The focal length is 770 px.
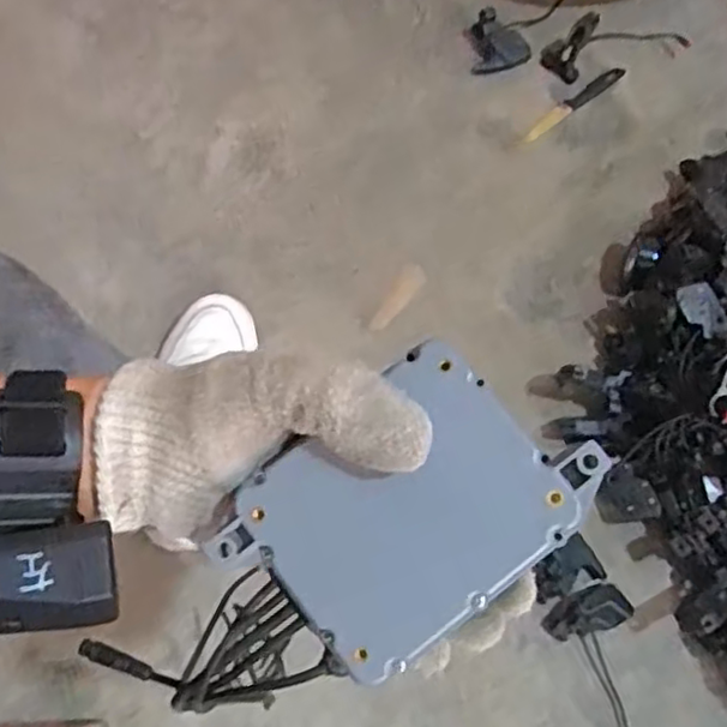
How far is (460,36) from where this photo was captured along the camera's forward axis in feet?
3.287

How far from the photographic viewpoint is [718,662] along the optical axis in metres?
0.739

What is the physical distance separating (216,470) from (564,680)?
0.580 metres

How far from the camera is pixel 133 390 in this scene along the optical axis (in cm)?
29.6

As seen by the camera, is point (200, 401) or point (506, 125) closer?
point (200, 401)

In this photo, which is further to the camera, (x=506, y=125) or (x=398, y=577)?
(x=506, y=125)

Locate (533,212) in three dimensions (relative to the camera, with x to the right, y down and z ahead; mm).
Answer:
(202, -179, 912)

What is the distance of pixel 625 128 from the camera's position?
37.82 inches

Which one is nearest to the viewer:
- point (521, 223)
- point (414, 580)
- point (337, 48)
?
point (414, 580)

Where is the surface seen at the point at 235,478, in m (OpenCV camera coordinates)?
(-0.048, 0.043, 0.286)

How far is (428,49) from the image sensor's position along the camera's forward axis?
39.34 inches

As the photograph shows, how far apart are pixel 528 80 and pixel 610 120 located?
0.373ft

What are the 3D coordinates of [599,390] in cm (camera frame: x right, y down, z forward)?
(24.4, 2.8, 79.5)

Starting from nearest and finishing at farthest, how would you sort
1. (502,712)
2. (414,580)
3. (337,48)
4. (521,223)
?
(414,580) → (502,712) → (521,223) → (337,48)

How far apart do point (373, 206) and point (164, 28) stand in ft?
1.305

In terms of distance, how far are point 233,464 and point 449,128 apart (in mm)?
764

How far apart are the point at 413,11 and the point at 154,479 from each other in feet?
2.942

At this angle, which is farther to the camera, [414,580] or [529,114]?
[529,114]

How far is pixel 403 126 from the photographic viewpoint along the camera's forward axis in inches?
37.33

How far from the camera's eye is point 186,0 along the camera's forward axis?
1039mm

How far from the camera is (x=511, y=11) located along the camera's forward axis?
104.3 centimetres

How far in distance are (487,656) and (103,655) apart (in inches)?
19.42

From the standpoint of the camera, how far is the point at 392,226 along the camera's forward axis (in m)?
0.904
